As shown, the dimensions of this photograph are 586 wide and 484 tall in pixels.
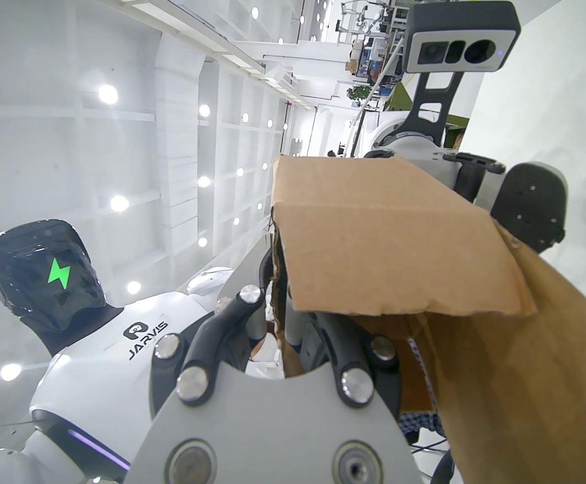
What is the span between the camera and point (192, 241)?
4.619 meters

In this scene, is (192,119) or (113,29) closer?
(113,29)

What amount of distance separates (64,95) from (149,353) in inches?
154.19

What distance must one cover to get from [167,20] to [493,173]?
4343 millimetres

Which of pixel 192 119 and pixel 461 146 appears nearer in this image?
pixel 461 146

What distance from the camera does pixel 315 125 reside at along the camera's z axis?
5.722 metres

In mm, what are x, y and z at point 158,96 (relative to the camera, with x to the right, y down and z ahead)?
(-2160, -2215, 3420)

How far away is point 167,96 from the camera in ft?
11.289

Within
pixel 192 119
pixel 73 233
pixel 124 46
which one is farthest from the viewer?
pixel 192 119

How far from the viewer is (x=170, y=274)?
14.376 ft

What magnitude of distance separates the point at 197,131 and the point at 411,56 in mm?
4711

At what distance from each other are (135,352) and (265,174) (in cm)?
626.2

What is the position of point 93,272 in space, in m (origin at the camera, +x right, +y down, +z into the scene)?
(-0.425, 0.088, 0.443)

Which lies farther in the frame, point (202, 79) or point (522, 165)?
point (202, 79)

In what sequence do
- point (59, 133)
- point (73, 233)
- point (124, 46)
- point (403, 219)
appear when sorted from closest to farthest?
point (403, 219) → point (73, 233) → point (59, 133) → point (124, 46)

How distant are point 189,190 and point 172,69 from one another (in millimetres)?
2044

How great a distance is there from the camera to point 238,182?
17.426 feet

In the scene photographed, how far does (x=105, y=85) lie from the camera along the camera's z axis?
9.245 feet

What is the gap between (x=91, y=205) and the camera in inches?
121.19

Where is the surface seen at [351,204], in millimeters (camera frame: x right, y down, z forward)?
(21, -9, 73)

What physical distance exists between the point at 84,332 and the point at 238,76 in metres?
5.275

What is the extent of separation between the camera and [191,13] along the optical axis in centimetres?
300.5

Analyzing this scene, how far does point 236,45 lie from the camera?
3780 millimetres
